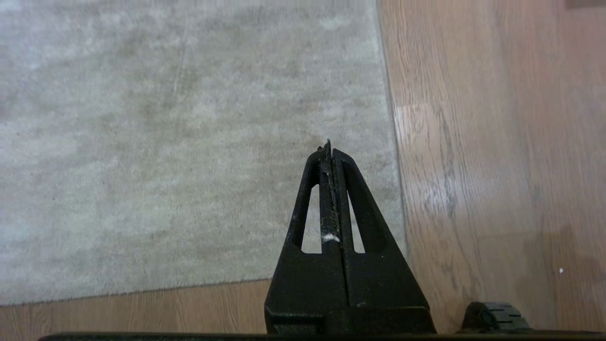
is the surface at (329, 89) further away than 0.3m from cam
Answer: Yep
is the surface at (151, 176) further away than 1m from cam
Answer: Nope
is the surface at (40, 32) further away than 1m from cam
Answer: Nope
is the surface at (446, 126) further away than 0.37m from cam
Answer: Yep
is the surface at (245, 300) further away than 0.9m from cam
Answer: Nope
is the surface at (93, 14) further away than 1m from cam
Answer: Nope
